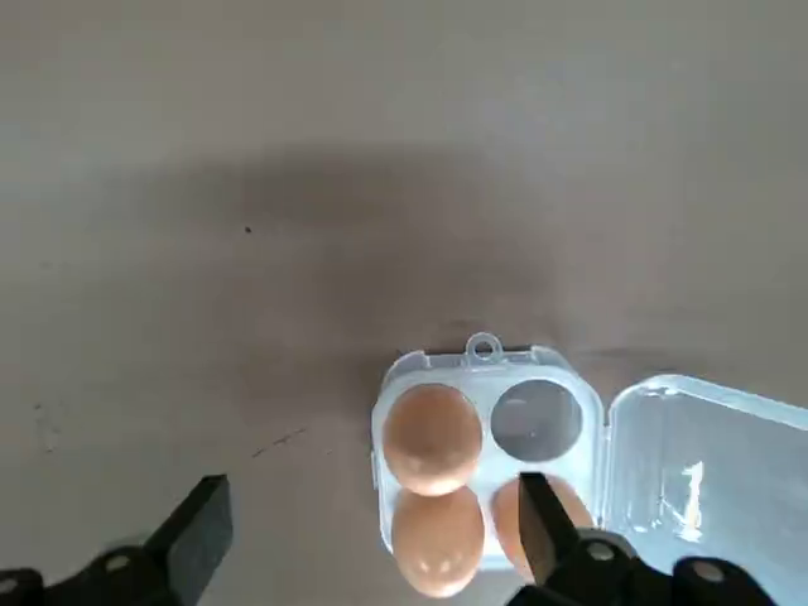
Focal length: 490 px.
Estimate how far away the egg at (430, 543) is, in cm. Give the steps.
True size ~ 4.0 cm
Edges: (393, 546), (483, 540)
Size in pixels = sqrt((483 - 393)**2 + (546 - 540)**2) = 90 px
Distance from the camera = focal length * true size / size in pixels = 490 * 4.0 / 90 = 21.8 cm
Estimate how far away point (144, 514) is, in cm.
27.7
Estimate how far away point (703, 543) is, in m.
0.211
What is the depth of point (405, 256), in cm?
22.9
